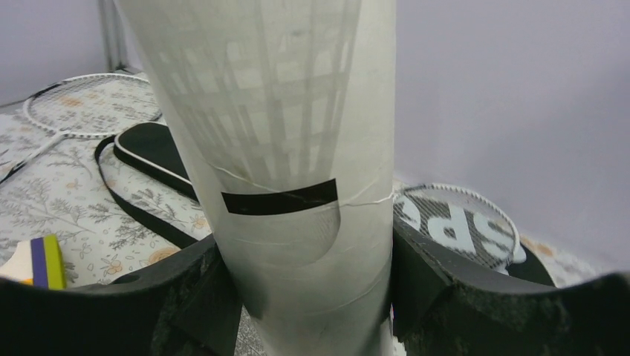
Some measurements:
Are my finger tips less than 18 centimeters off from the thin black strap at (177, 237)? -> No
